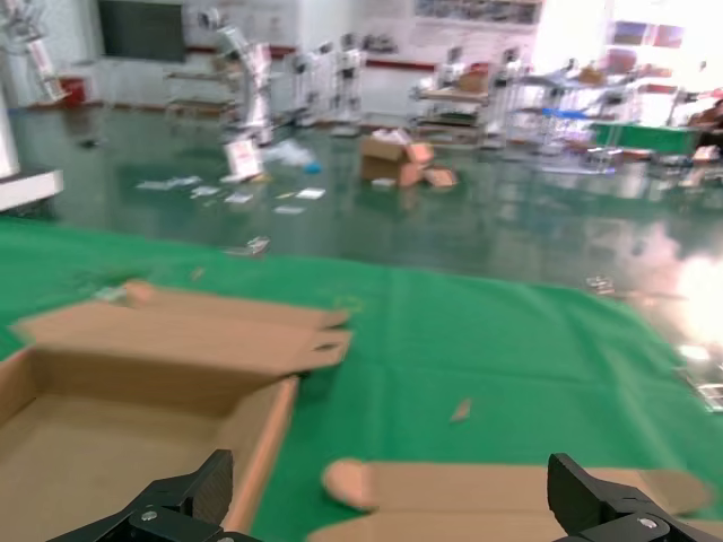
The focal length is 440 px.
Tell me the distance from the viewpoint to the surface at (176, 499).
11.1 centimeters

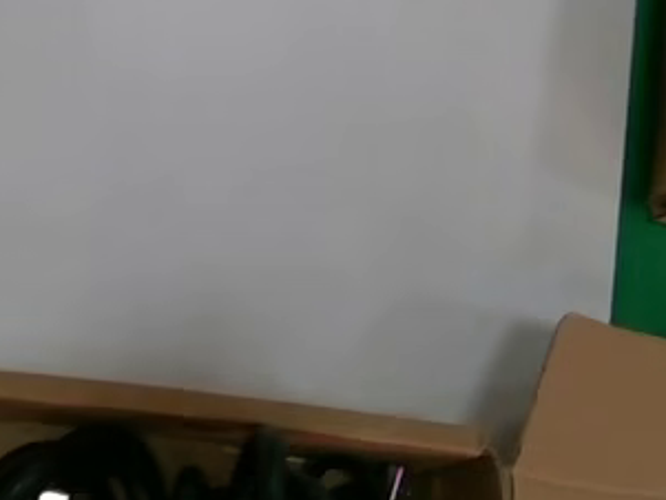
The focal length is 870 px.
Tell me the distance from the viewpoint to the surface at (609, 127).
33.4 centimeters

